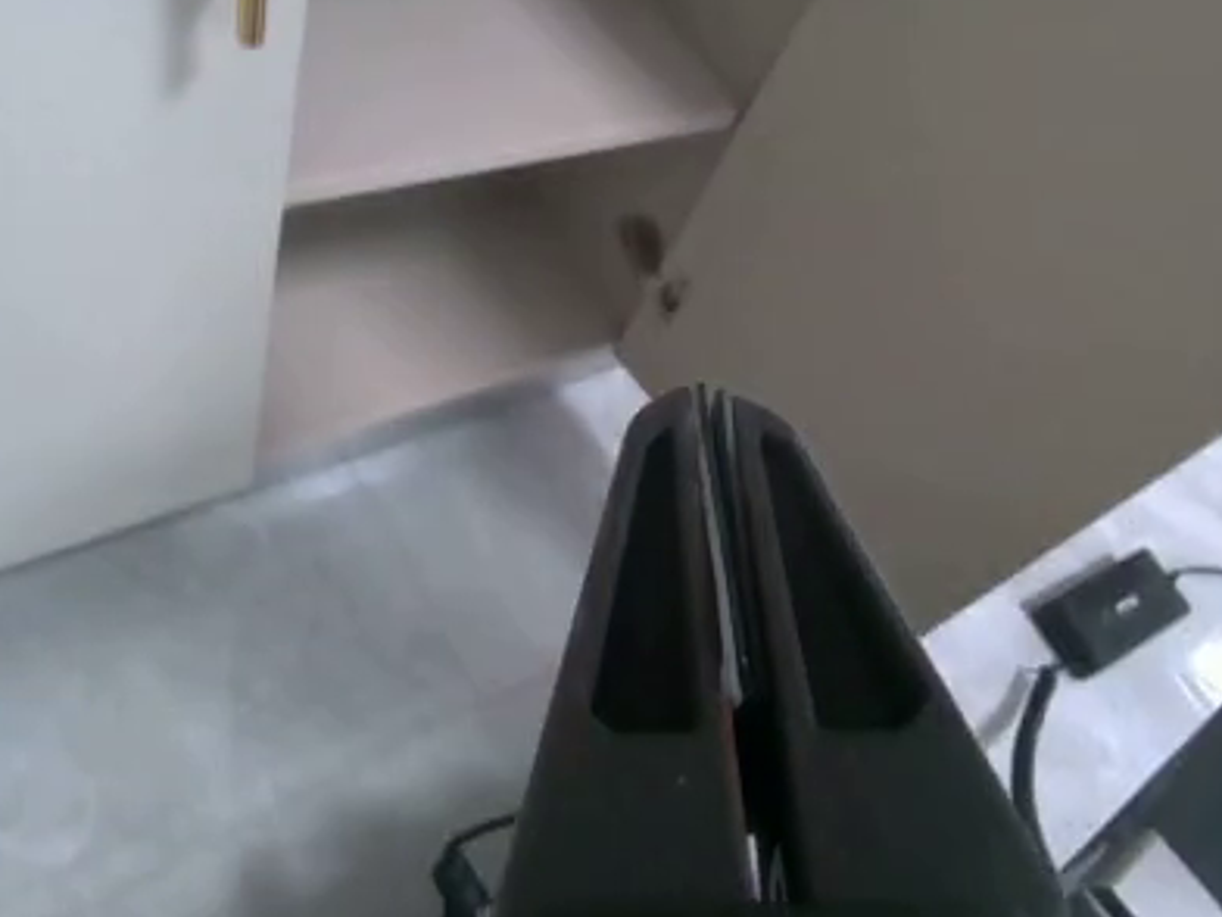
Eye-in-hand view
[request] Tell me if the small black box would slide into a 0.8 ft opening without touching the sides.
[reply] Yep.
